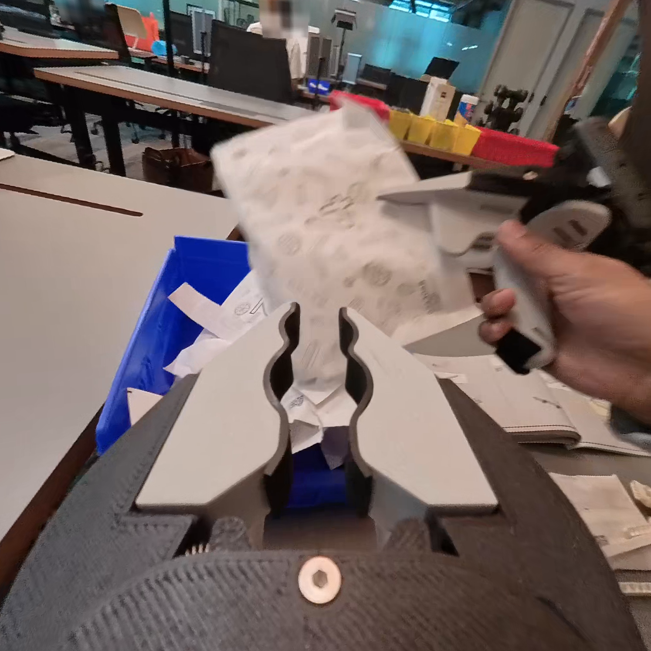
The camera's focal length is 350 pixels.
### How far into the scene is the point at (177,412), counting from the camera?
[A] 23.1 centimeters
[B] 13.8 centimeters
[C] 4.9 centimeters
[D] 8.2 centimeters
D

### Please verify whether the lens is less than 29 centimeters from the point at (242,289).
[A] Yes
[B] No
B

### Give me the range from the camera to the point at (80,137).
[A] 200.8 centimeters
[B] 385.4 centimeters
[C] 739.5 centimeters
A

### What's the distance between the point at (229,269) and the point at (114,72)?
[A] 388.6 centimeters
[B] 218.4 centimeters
B

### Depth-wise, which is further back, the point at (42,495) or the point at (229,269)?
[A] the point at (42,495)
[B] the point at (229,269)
B

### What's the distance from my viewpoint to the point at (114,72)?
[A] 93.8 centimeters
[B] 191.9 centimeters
B

